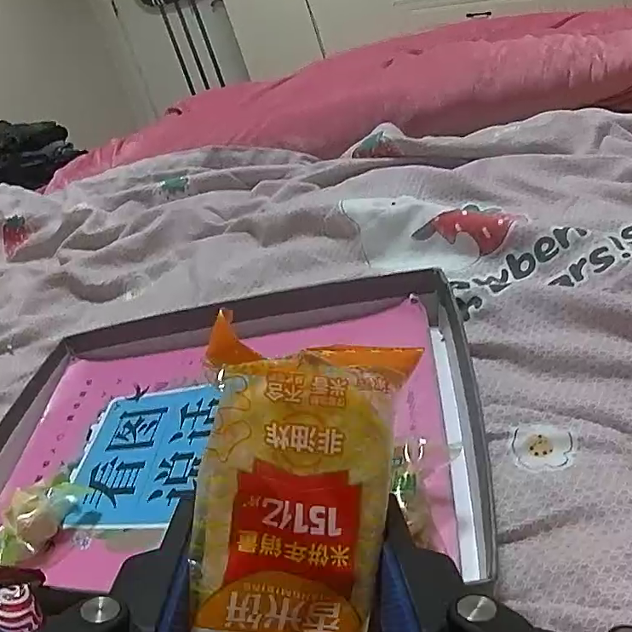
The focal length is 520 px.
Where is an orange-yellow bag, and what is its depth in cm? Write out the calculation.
Pixel: (294, 479)
Endpoints: (194, 526), (379, 551)
Size in the image = √((379 − 194)² + (551 − 526)²) = 187 px
Real size ≈ 3.6 cm
Distance from the camera = focal length × real size / size in the image = 520 × 3.6 / 187 = 10.0 cm
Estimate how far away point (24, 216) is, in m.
0.692
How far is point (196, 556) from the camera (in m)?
0.094
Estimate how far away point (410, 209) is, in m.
0.398
